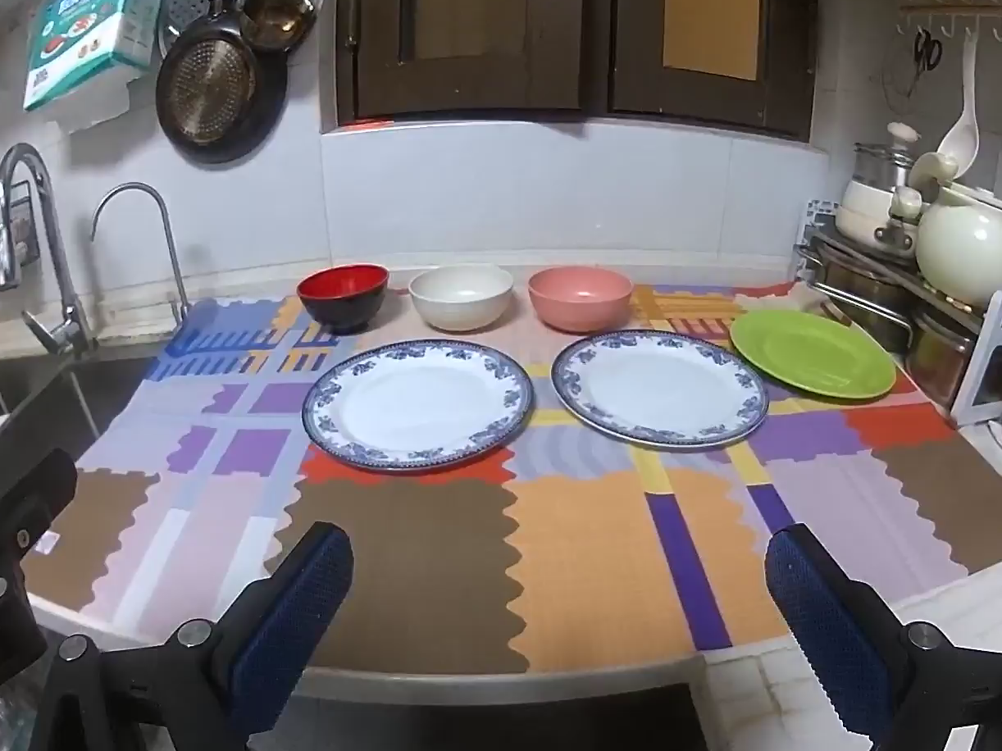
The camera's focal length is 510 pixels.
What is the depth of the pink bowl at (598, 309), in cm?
57.2
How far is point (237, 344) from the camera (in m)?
0.558
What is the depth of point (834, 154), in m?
0.661
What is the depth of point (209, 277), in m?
0.637
